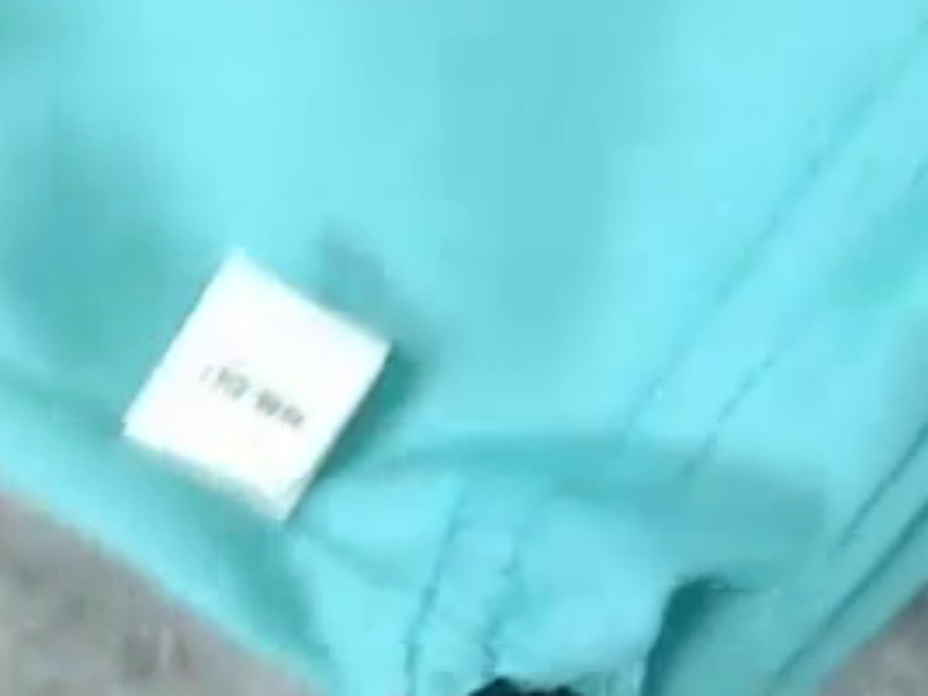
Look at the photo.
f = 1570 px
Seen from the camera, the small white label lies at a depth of 6.0 in.
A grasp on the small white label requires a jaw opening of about 0.7 in.
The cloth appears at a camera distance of 5.2 in.
